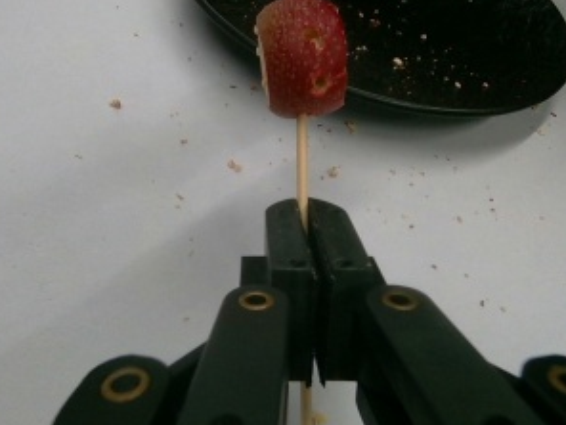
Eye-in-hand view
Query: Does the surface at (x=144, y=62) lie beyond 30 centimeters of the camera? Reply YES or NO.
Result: NO
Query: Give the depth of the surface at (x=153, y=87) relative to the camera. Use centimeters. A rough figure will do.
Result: Somewhere near 17 centimeters.
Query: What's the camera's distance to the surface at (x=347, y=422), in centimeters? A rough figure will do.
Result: I'd estimate 11 centimeters.
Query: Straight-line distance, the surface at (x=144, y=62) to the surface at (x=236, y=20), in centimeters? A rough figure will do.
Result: The distance is about 4 centimeters.
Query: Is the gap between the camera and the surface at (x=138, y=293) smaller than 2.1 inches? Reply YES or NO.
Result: NO
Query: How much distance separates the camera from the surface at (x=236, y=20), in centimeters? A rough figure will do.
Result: 17 centimeters.
